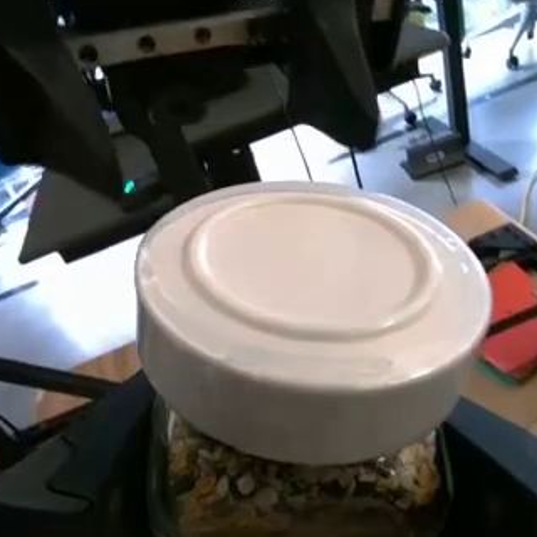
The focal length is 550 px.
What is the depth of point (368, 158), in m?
2.798
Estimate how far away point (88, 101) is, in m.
0.144
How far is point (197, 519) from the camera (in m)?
0.071
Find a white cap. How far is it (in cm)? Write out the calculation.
Pixel: (314, 302)
Edges: (140, 323), (487, 323)
Span in pixels = 487 - 140 = 347 px
Actual span: about 4.1 cm
Depth = focal length * actual span / span in pixels = 550 * 4.1 / 347 = 6.5 cm
